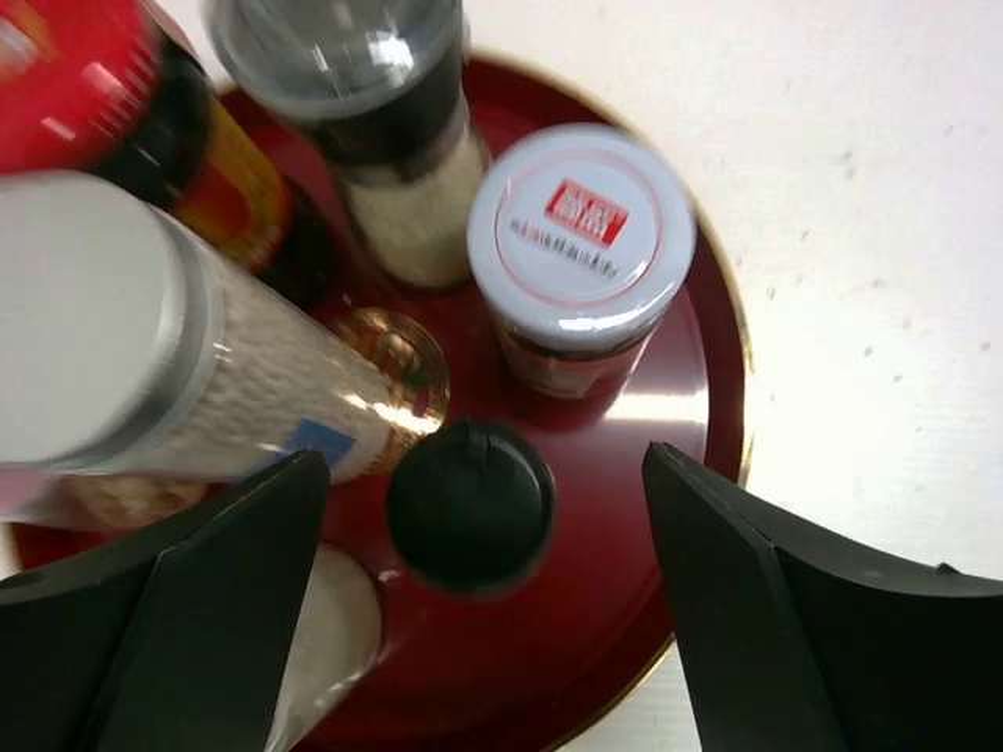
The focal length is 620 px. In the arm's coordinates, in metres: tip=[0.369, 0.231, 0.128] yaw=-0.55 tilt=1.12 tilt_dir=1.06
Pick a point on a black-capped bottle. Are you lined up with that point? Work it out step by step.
Black-capped bottle: at (470, 502)
Where the gripper would land if it went straight down: (483, 461)
Offset right in the picture: about -0.002 m
Offset up in the picture: about -0.010 m
Picture right, in the arm's axes = (cos(yaw), sin(yaw)) = (cos(-0.55), sin(-0.55)) = (0.853, -0.523)
Picture up, in the arm's axes = (-sin(yaw), cos(yaw)) = (0.523, 0.853)
Move = offset right * picture right + offset up * picture up = -0.002 * (0.853, -0.523) + (-0.010) * (0.523, 0.853) = (-0.007, -0.007) m
New position = tip + move = (0.369, 0.231) + (-0.007, -0.007) = (0.362, 0.224) m
Length of the move = sqrt((-0.007)^2 + (-0.007)^2) = 0.010 m
Lined up (within 0.02 m)? 0.010 < 0.02, so yes
